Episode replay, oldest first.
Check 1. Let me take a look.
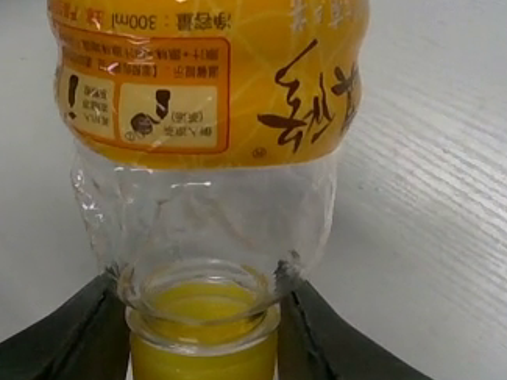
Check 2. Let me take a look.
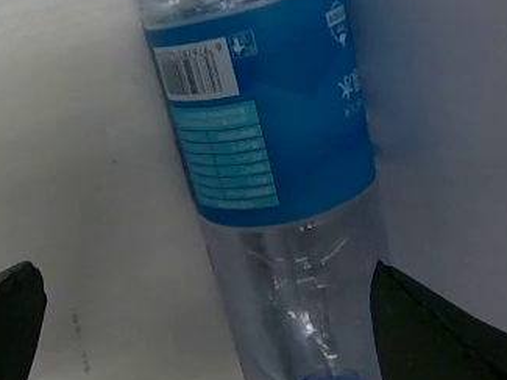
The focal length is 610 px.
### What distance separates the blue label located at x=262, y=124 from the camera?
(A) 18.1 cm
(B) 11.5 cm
A

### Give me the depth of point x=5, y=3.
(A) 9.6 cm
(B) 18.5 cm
B

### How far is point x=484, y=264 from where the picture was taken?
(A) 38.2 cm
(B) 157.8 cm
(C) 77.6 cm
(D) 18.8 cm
D

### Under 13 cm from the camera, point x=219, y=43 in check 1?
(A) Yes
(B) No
A

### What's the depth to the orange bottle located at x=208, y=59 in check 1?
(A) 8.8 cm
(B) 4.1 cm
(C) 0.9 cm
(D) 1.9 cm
A

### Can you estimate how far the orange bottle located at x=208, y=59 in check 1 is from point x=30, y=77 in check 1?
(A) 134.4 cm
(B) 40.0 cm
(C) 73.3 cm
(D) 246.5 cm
B

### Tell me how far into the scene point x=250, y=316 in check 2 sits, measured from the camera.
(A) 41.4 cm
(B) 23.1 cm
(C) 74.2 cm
B

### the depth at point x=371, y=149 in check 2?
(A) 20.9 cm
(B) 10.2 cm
A

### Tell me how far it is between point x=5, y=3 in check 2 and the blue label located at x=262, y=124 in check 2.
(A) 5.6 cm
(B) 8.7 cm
B

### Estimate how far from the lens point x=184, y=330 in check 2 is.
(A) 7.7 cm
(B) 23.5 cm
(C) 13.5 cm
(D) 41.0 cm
B

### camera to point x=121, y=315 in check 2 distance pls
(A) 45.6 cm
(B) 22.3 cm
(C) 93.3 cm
B

